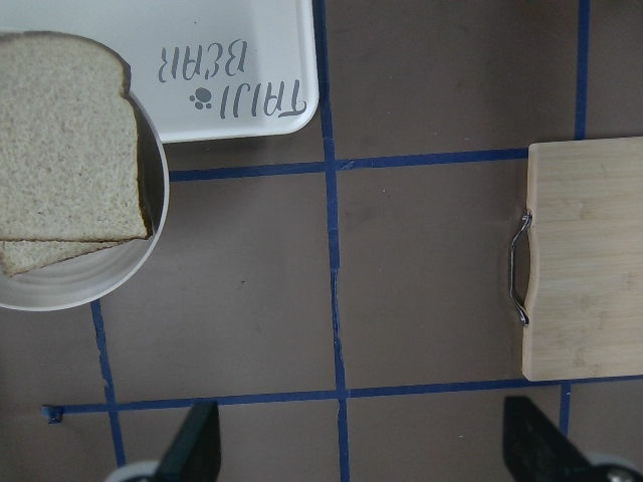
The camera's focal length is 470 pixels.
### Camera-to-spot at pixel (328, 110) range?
~434 mm

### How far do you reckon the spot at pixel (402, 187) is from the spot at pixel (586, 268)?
~192 mm

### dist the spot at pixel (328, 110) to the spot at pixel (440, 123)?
~106 mm

